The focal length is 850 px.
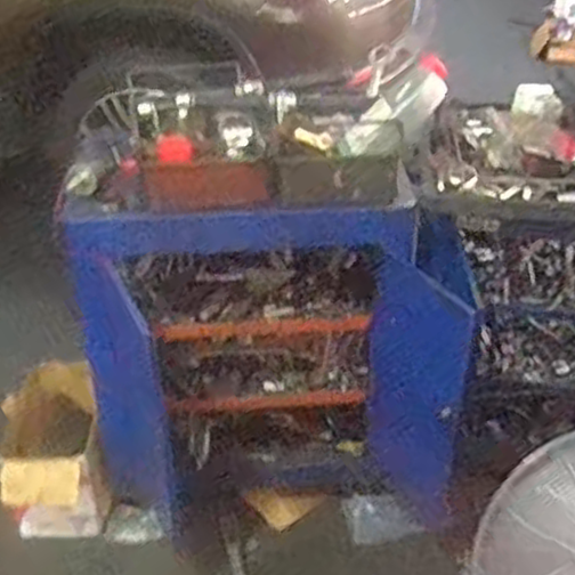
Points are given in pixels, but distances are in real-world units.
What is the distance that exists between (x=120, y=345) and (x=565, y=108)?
102.2cm

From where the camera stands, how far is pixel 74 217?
1610 mm

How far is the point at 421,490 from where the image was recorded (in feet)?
6.504

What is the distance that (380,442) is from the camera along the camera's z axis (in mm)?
1966

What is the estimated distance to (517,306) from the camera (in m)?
1.909

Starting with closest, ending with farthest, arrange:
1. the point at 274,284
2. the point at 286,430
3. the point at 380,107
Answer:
the point at 380,107
the point at 274,284
the point at 286,430

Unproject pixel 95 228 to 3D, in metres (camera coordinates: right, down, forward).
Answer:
(-0.370, -0.113, 1.640)

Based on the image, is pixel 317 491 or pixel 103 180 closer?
pixel 103 180

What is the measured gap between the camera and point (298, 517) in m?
1.989

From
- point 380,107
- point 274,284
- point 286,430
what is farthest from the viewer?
point 286,430

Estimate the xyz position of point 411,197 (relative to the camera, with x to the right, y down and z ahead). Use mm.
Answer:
(231, -167, 1573)

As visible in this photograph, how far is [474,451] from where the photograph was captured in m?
1.973

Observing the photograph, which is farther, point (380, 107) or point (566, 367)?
point (566, 367)

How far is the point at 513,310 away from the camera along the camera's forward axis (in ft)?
6.301

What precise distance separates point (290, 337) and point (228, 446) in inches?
13.23

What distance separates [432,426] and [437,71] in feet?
2.697

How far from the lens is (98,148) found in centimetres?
175.1

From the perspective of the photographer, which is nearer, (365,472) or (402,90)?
(402,90)

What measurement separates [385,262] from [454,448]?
53.1 centimetres

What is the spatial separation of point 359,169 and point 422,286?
294mm

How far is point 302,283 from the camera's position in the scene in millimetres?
1839

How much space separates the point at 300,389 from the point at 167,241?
17.89 inches

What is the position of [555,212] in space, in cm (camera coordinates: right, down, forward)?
(51.3, -14.3, 161.4)
